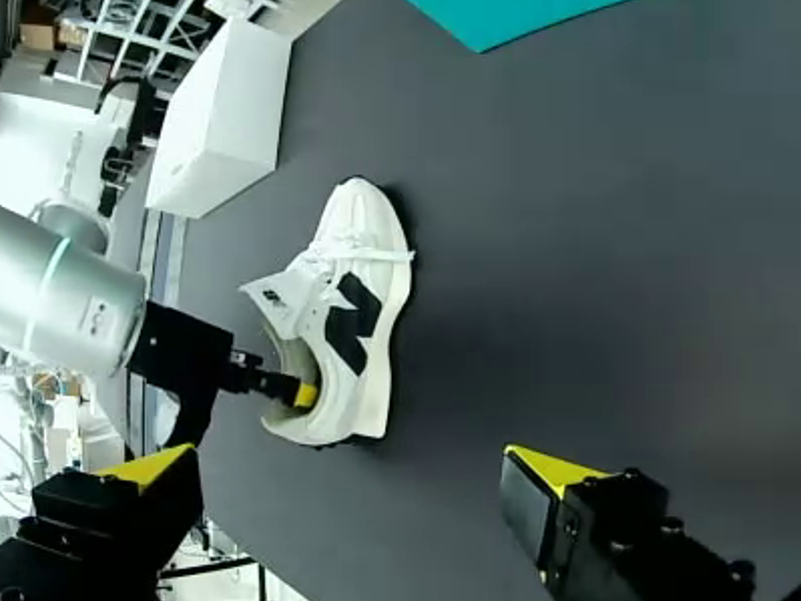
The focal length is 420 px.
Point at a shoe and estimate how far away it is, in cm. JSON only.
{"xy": [330, 308], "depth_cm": 40.3}
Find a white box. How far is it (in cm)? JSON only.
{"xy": [217, 145], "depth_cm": 62.2}
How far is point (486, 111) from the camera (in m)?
0.381
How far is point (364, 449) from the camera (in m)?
0.461
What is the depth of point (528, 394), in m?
0.322
